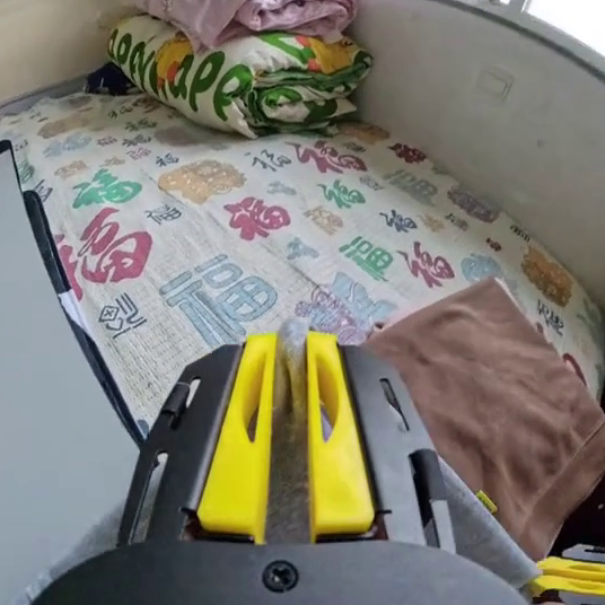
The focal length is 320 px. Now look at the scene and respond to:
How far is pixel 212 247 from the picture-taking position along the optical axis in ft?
2.28

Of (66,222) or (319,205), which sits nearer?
(66,222)

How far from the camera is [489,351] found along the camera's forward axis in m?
0.56

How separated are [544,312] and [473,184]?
2.177 feet

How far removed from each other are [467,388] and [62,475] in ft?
2.16

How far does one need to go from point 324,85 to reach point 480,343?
1176mm

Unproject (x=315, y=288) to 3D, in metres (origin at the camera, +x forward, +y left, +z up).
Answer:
(0.672, -0.028, 0.030)

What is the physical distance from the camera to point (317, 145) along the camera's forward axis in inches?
47.10

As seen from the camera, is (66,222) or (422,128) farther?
(422,128)

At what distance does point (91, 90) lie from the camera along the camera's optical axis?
52.94 inches

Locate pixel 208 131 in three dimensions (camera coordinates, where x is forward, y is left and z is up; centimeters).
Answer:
(112.3, 36.1, 67.8)

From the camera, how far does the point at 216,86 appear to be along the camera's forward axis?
36.50 inches

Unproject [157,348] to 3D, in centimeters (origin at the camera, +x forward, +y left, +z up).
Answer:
(50.9, 25.0, -7.6)

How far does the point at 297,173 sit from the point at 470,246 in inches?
23.84

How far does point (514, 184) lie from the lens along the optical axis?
1085mm

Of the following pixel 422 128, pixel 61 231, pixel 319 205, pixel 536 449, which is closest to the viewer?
pixel 536 449

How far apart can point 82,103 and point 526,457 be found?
2.21 m

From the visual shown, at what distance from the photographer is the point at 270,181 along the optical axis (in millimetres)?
933

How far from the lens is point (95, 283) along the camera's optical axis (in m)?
0.56

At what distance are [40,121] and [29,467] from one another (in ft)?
5.36

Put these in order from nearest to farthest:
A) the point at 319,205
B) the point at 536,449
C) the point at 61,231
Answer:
the point at 536,449, the point at 61,231, the point at 319,205

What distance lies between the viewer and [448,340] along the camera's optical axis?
56.0cm

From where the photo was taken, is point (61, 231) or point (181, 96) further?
point (181, 96)
